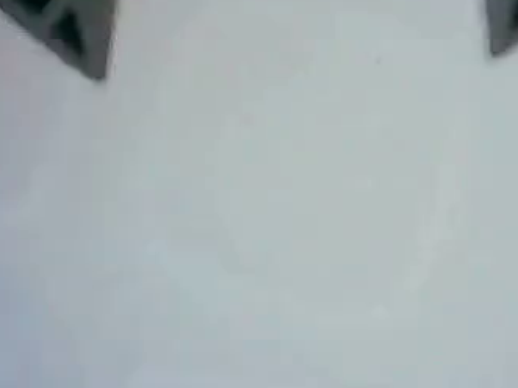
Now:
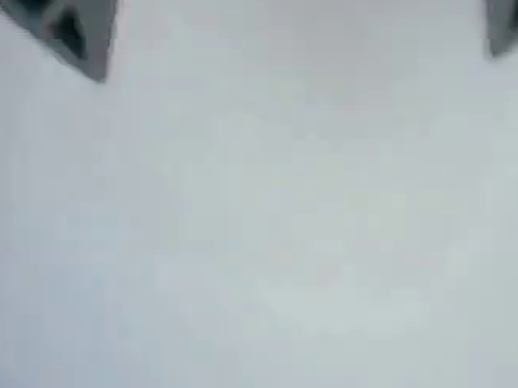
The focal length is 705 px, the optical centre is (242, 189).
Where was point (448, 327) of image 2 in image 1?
[391, 253]
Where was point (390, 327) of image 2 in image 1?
[357, 253]
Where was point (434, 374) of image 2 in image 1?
[382, 280]
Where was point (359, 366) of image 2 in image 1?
[338, 276]
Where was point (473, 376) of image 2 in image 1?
[404, 281]
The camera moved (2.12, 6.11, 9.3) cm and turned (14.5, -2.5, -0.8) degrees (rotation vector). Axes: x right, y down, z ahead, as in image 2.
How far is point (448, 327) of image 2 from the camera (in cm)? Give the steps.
Match in image 1: (391, 253)
Lens distortion: small
Without the rotation = (391, 253) rotated by (-14.5, 2.5, 0.8) degrees = (431, 446)
Shift in y = 446 - 327 = 119 px
Pixels from centre = 446 - 189 = 257 px
Depth = (focal length · move down - pixels from centre · move ahead) / shift = (705 · 6.11 - 257 · 9.3) / 119 = (4307.55 - 2390.1) / 119 = 1917.45 / 119 = 16.1 cm
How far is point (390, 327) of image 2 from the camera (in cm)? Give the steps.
Match in image 1: (357, 253)
Lens distortion: small
Without the rotation = (357, 253) rotated by (-14.5, 2.5, 0.8) degrees = (394, 445)
Shift in y = 445 - 327 = 118 px
Pixels from centre = 445 - 189 = 256 px
Depth = (focal length · move down - pixels from centre · move ahead) / shift = (705 · 6.11 - 256 · 9.3) / 118 = (4307.55 - 2380.8) / 118 = 1926.75 / 118 = 16.3 cm
